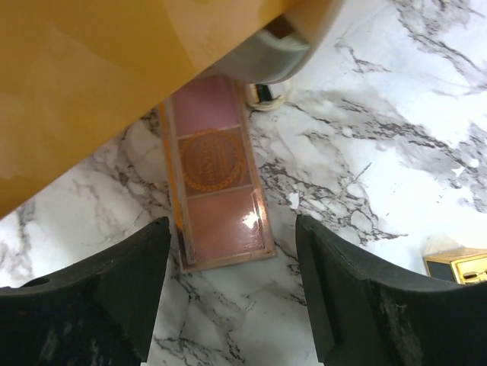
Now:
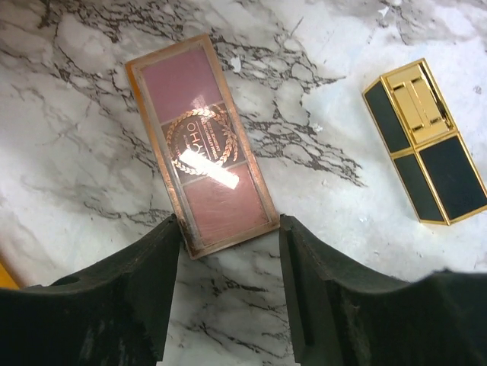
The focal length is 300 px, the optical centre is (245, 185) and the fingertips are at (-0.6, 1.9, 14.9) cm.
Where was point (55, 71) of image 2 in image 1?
[115, 173]
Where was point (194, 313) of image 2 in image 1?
out of view
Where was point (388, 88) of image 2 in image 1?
[457, 273]
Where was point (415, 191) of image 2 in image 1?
out of view
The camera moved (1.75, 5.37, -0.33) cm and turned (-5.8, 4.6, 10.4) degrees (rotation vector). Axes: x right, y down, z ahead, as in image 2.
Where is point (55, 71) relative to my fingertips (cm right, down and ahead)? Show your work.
In image 1: (115, 173)
Lens distortion: small
Corrected for the turn = (115, 173) rotated by (5.8, -4.6, -10.4) degrees = (82, 169)
Shift in y = 169 - 71 = 98 px
Pixels from centre = 169 - 185 = -16 px
Depth = (focal length · move down - pixels from centre · move ahead) / shift = (300 · 5.37 - (-16) · (-0.33)) / 98 = (1611 - 5.28) / 98 = 1605.72 / 98 = 16.4 cm
Right of the camera ≈ -10.7 cm
Down from the camera ≈ -6.3 cm
From the fingertips = (right, down, depth) - fingertips = (-10.7, -6.3, 16.4) - (-0.6, 1.9, 14.9) = (-10.1, -8.2, 1.5) cm
Between the fingers? no
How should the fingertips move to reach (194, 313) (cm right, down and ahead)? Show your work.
In image 1: out of view, so can't triangulate
Estimated depth ≈ 15.1 cm
Right of the camera = (x - centre x) · depth / focal length = (194 - 245) · 15.1 / 300 = -2.6 cm
Down from the camera = (y - centre y) · depth / focal length = (313 - 185) · 15.1 / 300 = 6.4 cm
From the fingertips = (right, down, depth) - fingertips = (-2.6, 6.4, 15.1) - (-0.6, 1.9, 14.9) = (-2.0, 4.5, 0.2) cm
Between the fingers? no
